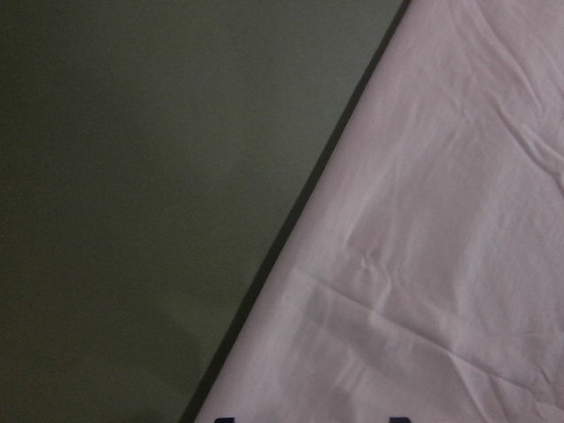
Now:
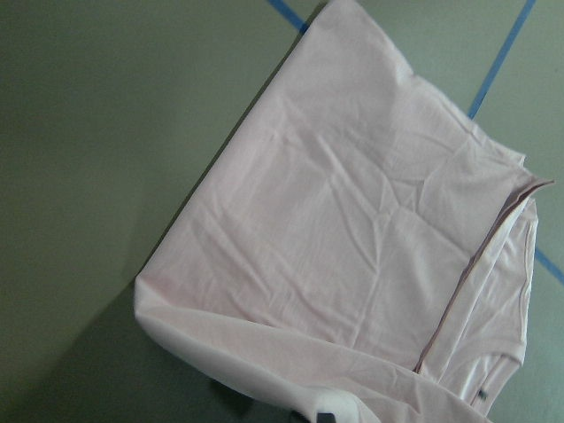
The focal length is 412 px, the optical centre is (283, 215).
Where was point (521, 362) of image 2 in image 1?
out of view
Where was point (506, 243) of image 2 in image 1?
out of view
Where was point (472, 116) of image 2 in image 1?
out of view
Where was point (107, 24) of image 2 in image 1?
out of view
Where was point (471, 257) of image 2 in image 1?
out of view
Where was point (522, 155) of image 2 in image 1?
out of view
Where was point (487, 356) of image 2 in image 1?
out of view
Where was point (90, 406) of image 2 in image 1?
out of view
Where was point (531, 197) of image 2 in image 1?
out of view
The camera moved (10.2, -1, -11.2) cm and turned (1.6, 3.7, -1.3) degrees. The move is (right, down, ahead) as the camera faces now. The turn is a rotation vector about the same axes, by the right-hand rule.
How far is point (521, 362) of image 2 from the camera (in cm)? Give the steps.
In image 1: out of view, so can't triangulate
Depth by eye ≈ 44.4 cm
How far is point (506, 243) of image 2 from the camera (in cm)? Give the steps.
In image 1: out of view, so can't triangulate
Depth by eye ≈ 43.6 cm
